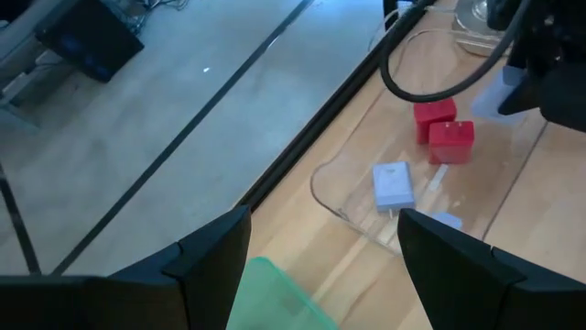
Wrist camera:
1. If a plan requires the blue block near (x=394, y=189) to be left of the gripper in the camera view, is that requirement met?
No
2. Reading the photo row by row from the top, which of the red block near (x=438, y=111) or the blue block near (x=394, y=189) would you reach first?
The red block
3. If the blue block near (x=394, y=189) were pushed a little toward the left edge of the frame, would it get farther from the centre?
No
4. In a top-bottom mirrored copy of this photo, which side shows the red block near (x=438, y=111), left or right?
Right
